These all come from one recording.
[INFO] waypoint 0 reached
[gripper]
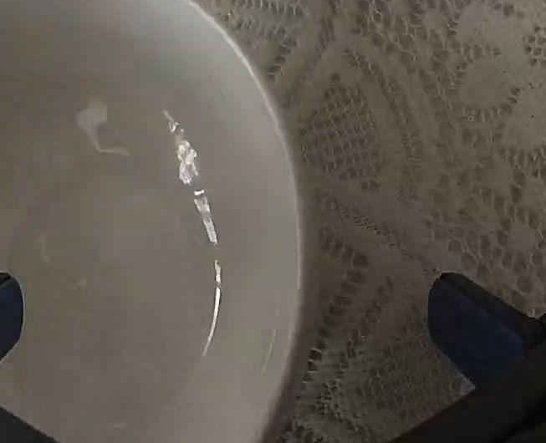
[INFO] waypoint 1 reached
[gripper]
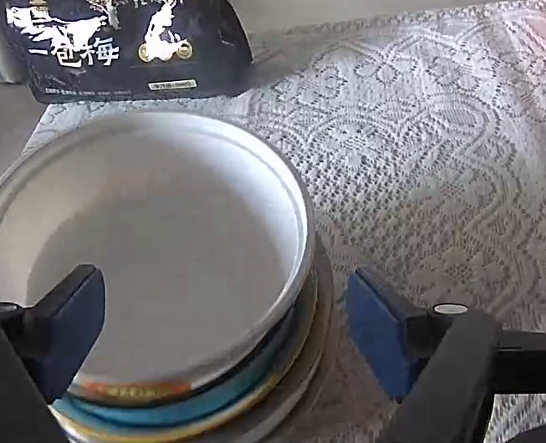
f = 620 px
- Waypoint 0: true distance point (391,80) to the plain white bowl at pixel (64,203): 110 mm
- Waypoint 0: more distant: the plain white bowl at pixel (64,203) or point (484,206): The plain white bowl at pixel (64,203)
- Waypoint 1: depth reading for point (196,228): 303 mm
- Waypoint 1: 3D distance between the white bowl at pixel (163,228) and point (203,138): 48 mm
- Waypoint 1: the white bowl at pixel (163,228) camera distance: 306 mm
